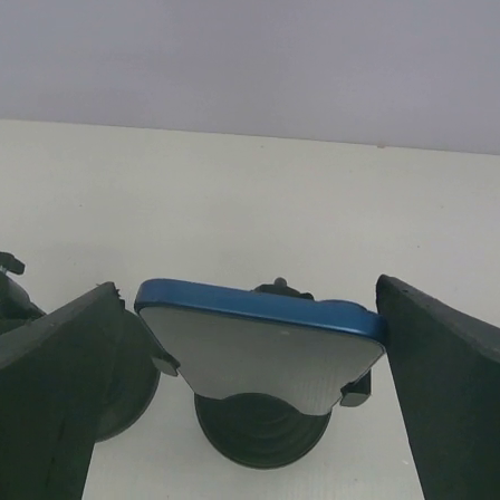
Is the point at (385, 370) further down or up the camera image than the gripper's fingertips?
In the camera image, the point at (385, 370) appears further down.
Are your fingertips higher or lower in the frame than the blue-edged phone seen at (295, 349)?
The fingertips are higher in the frame.
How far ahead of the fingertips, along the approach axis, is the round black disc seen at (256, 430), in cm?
The round black disc seen at (256, 430) is 1.6 centimetres ahead.
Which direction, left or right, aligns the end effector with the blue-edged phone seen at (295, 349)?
I'm going with right.
